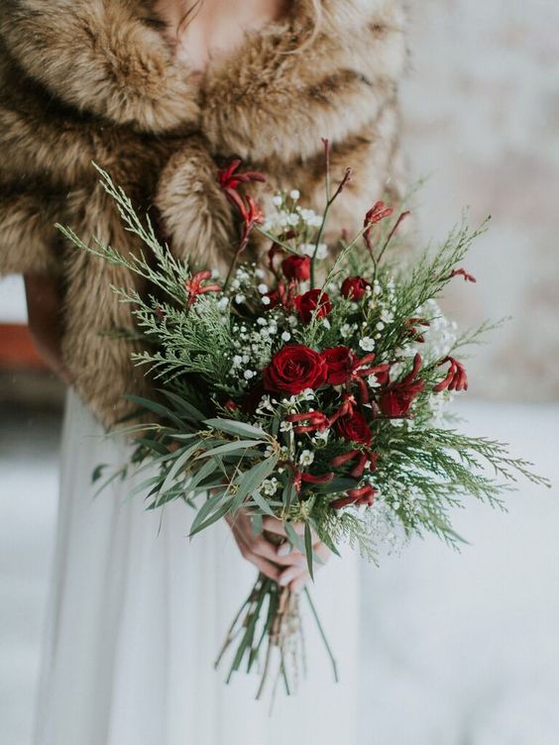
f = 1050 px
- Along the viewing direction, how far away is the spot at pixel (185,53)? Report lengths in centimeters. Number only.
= 112.2
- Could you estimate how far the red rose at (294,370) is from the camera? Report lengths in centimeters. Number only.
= 88.0
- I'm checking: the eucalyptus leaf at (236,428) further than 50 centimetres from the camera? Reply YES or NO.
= YES
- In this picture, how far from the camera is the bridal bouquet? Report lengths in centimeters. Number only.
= 89.9
